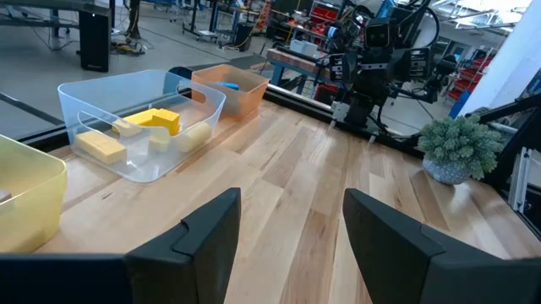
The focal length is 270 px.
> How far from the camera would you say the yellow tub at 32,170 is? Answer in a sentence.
The distance from the camera to the yellow tub at 32,170 is 23.4 centimetres.
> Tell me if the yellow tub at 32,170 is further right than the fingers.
no
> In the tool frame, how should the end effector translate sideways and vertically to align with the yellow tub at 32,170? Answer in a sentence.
To center the yellow tub at 32,170 on the tool axis, the gripper moves 21.8 centimetres to the left and 3.7 centimetres down.
